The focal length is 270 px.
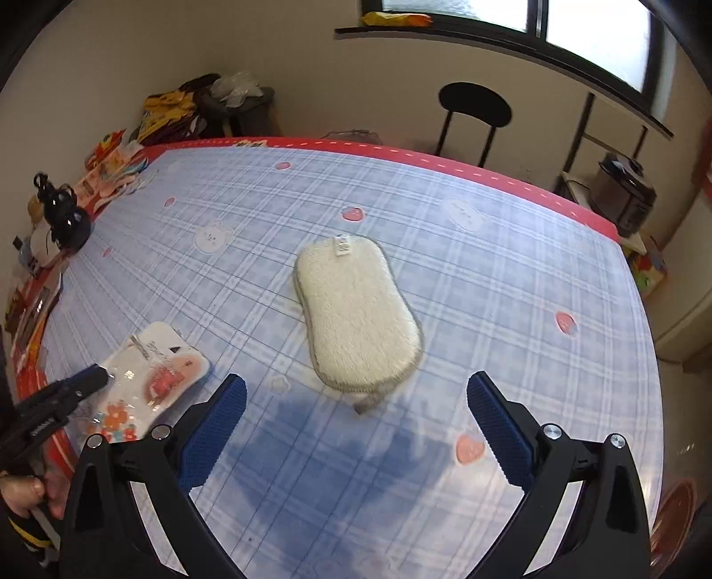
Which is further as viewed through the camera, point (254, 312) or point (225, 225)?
point (225, 225)

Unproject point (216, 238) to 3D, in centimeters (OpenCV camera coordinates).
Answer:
(-18.1, -7.5, 32.3)

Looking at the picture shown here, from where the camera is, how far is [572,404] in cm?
17.4

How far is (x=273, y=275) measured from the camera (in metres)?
0.279

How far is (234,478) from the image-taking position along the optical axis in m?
0.172

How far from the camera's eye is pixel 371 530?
14.6 centimetres

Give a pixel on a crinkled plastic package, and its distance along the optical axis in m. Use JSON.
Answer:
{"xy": [155, 374], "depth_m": 0.191}

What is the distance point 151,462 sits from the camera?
48mm

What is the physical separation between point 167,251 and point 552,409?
49.4 cm

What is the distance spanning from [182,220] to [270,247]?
0.194m

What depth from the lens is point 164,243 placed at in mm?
335

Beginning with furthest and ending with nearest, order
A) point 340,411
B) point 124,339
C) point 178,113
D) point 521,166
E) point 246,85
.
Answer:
point 521,166
point 246,85
point 178,113
point 124,339
point 340,411

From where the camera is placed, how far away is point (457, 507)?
5.85 inches

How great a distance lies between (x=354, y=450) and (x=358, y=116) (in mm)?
1258

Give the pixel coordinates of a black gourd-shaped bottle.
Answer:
(62, 214)

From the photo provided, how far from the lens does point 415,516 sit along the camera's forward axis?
149 millimetres

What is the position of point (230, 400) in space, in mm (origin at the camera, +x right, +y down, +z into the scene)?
(-49, 41, 94)

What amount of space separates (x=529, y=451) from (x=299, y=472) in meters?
0.175

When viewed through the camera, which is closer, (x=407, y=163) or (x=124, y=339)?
(x=124, y=339)
